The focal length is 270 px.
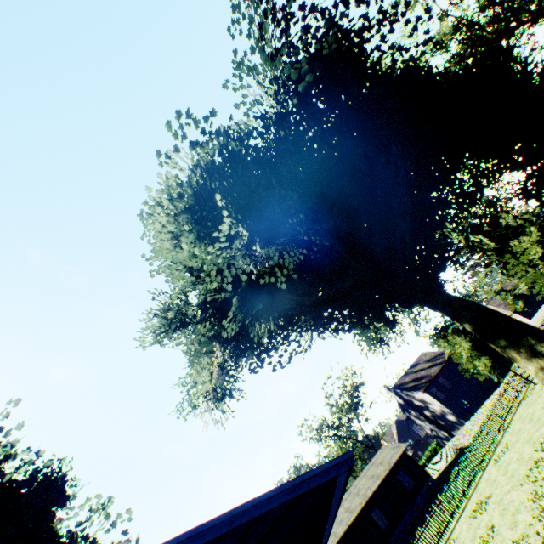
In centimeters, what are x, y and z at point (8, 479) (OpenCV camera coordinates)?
(-1057, 833, 1090)

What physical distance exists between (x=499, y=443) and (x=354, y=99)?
25929 mm

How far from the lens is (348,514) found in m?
29.4

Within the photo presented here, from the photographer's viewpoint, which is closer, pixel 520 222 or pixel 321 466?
pixel 321 466

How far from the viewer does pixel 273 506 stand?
13.9ft

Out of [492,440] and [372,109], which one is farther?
[492,440]

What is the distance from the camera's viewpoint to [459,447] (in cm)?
3338

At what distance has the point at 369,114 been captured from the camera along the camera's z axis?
16922 millimetres

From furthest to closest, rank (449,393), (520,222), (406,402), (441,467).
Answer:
(406,402) > (449,393) > (441,467) > (520,222)

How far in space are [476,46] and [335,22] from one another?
24042 mm

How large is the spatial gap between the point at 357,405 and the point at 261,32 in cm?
5806

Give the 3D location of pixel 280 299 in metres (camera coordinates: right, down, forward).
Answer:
(0.72, 2.47, 24.28)

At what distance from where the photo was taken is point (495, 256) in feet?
37.2

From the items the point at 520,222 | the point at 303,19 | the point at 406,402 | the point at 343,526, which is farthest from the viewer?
the point at 406,402

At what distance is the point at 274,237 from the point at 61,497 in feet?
57.9

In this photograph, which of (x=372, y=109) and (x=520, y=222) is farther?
(x=372, y=109)

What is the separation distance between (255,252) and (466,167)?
23.1 m

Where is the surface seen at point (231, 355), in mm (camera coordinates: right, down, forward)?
(-4094, 8489, 27578)

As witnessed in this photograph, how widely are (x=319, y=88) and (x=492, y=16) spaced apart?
86.0 ft

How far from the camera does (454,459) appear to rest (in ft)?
109

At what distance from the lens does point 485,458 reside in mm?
20359

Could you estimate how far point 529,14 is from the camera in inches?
1040

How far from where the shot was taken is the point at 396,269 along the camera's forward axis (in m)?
24.3
